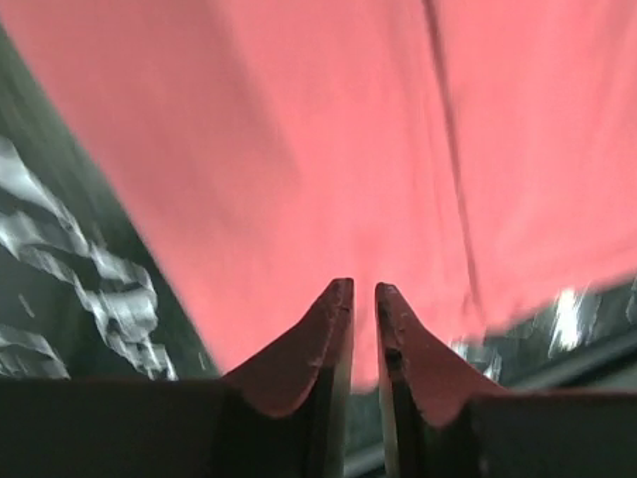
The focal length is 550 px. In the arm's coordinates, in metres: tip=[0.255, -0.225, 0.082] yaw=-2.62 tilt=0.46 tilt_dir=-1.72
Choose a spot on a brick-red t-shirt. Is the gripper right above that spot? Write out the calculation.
Brick-red t-shirt: at (340, 62)
Going straight down, the gripper lands at: (310, 185)
Error right in the image ≈ 0.013 m
Error up in the image ≈ 0.046 m
Image right, in the arm's axes = (cos(yaw), sin(yaw)) = (cos(-2.62), sin(-2.62)) = (-0.867, -0.498)
Image up, in the arm's axes = (-sin(yaw), cos(yaw)) = (0.498, -0.867)
Move = error right * image right + error up * image up = 0.013 * (-0.867, -0.498) + 0.046 * (0.498, -0.867) = (0.012, -0.046) m
Goal = tip + move = (0.255, -0.225) + (0.012, -0.046) = (0.267, -0.271) m
Length of the move = sqrt(0.012^2 + (-0.046)^2) = 0.048 m
Lined up (within 0.02 m)? 0.048 >= 0.02, so no
